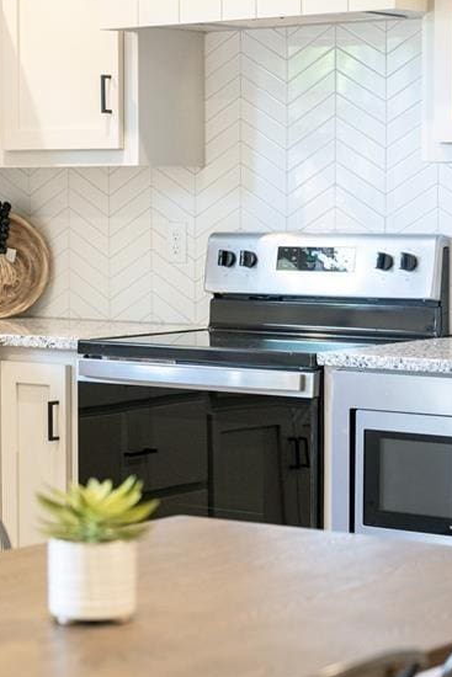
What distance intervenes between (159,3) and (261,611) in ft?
8.32

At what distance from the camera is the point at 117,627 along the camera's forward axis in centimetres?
176

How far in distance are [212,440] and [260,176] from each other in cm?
95

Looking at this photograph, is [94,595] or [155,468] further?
[155,468]

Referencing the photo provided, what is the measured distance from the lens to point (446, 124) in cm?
362

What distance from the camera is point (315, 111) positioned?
4.22 m

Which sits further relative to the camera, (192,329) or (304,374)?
(192,329)

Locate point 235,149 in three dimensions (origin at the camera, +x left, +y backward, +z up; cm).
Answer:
(-3, -439, 55)

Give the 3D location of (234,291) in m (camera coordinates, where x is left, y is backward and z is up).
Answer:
(-0.02, -4.29, 0.13)

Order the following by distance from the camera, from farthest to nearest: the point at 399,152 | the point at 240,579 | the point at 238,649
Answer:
the point at 399,152, the point at 240,579, the point at 238,649

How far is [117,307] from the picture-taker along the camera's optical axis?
466cm

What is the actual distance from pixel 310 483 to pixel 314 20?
49.3 inches

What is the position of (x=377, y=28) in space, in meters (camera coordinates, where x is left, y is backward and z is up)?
(-0.41, -4.09, 0.83)

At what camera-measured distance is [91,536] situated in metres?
1.76

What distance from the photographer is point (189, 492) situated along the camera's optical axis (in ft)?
12.4

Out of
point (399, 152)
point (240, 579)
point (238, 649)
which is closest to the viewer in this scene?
point (238, 649)

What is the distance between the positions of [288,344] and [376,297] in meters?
0.29

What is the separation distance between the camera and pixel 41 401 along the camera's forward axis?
4.14 metres

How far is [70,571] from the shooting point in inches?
68.9

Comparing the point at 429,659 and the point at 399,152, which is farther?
the point at 399,152

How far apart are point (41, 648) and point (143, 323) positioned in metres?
2.95

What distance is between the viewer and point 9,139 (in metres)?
4.48

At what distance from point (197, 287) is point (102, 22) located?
832 mm
